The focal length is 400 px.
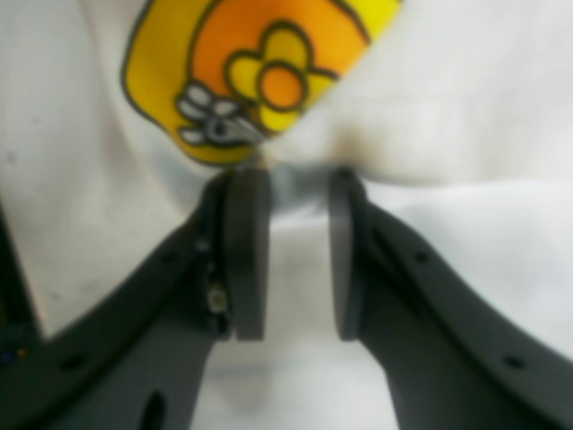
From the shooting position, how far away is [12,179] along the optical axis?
0.501 feet

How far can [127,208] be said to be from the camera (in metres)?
0.149

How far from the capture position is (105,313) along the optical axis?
6.8 cm

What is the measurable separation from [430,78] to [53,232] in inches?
5.67

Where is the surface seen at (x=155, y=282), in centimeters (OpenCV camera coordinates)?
(-2.4, 1.3, 7.6)

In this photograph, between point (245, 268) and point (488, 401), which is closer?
point (488, 401)

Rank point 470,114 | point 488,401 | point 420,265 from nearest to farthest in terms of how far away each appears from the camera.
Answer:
1. point 488,401
2. point 420,265
3. point 470,114

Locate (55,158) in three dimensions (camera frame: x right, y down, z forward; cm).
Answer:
(-8.5, -2.1, 15.0)

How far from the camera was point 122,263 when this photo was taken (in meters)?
0.150

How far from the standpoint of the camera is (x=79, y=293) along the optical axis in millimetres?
155

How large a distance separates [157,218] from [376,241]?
0.088 m

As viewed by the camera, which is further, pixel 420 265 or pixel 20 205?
pixel 20 205

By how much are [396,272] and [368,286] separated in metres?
0.013

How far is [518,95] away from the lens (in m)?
0.117

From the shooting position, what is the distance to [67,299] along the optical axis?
0.156 meters

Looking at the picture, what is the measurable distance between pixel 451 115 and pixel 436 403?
0.085 meters

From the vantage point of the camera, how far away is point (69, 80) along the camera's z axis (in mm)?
146

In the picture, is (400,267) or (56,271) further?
(56,271)

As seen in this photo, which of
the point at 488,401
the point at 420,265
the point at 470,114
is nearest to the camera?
the point at 488,401

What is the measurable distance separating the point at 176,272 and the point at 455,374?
0.171 feet

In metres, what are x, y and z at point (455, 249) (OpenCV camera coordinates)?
(0.053, 0.011, 0.126)

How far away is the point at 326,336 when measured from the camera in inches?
5.23

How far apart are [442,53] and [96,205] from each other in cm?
12.9
